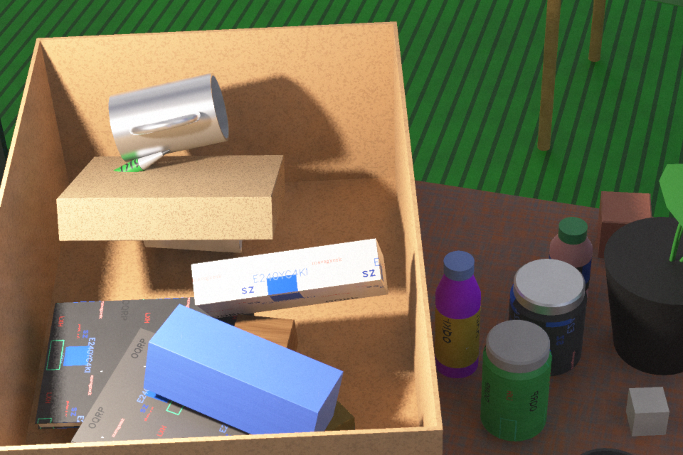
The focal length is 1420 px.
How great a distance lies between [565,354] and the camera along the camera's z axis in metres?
1.437

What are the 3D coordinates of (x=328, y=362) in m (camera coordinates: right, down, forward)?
(-0.014, 0.141, 1.483)

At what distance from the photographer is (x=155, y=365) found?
50.45 inches

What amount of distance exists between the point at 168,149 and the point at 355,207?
0.276m

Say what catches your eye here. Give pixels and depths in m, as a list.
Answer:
- cube [647,411]: 1.376 m
- jar [515,380]: 1.334 m

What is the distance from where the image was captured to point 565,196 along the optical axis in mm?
3033

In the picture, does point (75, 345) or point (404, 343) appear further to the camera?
point (404, 343)

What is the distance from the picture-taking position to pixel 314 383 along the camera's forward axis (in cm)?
126.2

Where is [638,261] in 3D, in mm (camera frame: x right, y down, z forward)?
(296, 34, 1414)

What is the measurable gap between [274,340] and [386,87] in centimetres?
41.3

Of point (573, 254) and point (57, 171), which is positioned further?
point (57, 171)

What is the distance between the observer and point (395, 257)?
5.264ft

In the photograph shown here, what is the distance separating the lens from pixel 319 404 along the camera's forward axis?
1.243 metres

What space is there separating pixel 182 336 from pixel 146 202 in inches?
6.66

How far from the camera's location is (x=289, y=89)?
1.628 metres

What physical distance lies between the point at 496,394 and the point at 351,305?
0.813 feet

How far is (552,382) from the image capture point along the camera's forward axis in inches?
57.25

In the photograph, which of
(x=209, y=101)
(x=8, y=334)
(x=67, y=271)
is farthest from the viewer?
(x=67, y=271)
